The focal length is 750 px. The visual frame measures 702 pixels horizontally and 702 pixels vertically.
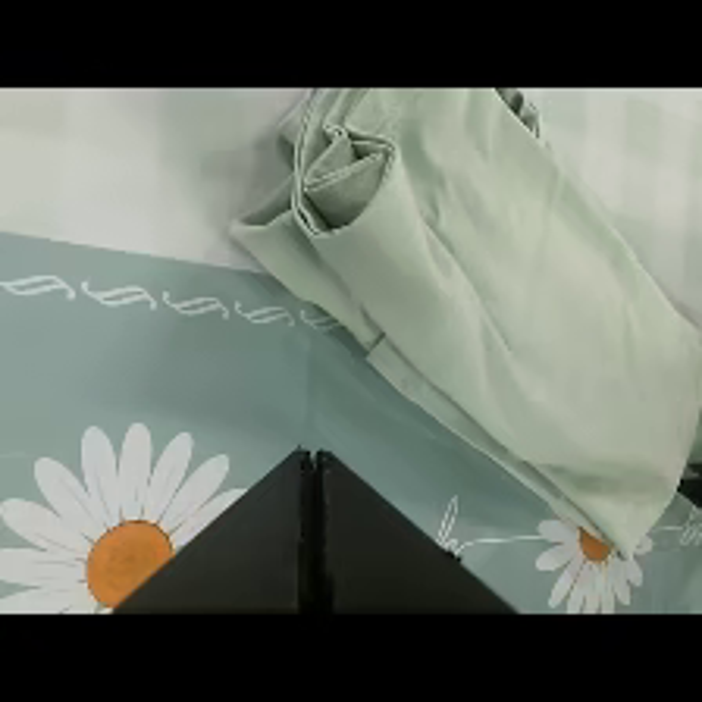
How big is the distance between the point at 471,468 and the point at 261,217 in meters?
0.18

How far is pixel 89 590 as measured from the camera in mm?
304

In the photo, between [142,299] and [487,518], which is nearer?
[142,299]

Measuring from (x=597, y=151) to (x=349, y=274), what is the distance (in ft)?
0.72

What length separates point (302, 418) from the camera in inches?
14.17

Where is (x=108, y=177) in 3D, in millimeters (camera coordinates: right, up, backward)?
(-90, 77, -309)

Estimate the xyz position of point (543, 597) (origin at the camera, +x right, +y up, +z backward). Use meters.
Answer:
(0.130, -0.141, -0.452)

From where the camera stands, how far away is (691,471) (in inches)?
20.90

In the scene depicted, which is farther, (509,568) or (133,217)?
(509,568)

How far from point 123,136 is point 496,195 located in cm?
19.7

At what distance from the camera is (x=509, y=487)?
435 mm

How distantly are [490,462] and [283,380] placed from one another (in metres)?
0.14

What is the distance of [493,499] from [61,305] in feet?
0.85

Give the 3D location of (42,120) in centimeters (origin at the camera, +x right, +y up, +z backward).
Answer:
(-11.2, 9.5, -29.5)

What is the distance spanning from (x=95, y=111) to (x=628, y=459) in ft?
1.17

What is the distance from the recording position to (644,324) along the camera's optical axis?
46.6 cm

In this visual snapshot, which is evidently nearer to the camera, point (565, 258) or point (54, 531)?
point (54, 531)

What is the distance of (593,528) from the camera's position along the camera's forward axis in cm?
46.8

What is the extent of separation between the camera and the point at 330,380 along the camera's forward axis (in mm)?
369

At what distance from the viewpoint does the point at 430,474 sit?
0.40 m

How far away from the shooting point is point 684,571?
0.53m
